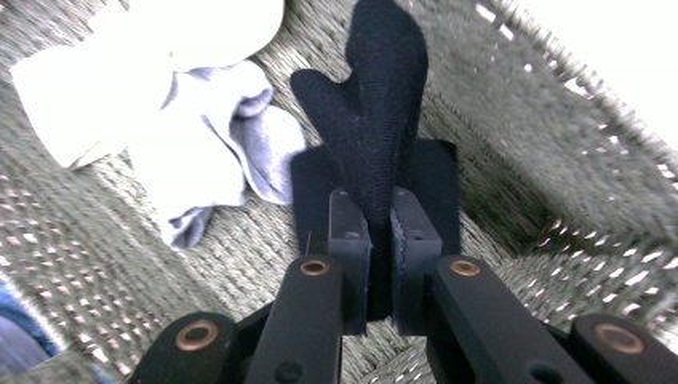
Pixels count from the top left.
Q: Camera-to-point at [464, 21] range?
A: approximately 5.2 inches
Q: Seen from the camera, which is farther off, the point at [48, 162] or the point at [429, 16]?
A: the point at [48, 162]
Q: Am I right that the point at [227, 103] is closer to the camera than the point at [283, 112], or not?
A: yes
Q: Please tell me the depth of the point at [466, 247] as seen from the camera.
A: approximately 9.0 inches
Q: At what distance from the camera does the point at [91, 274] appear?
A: approximately 9.3 inches
